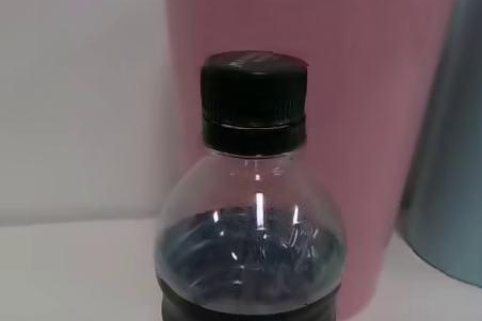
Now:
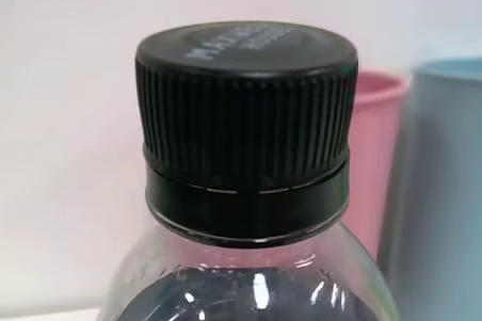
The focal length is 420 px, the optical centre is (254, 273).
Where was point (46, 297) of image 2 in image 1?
[35, 199]
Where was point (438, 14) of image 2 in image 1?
out of view
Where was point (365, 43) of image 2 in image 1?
out of view
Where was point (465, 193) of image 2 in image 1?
out of view
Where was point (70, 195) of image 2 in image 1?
[62, 76]
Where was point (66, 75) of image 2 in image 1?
out of view
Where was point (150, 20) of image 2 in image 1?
out of view
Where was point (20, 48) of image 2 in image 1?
out of view
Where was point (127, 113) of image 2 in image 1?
out of view
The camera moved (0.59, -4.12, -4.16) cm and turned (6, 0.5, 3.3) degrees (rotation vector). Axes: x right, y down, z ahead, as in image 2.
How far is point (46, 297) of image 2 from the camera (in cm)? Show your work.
Match in image 1: (35, 199)
Lens distortion: small
Corrected for the turn = (35, 199) rotated by (-6, -0.5, -3.3) degrees = (30, 256)
Disparity in y = 256 - 297 = -41 px
Pixels from centre = 256 - 273 = -17 px
Depth = (focal length * move down - pixels from centre * move ahead) / disparity = (420 * (-4.12) - (-17) * (-4.16)) / (-41) = (-1730.4 - 70.72) / (-41) = -1801.12 / (-41) = 43.9 cm
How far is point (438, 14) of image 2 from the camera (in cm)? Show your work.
Match in image 1: out of view, so can't triangulate
Depth by eye ~ 35.9 cm
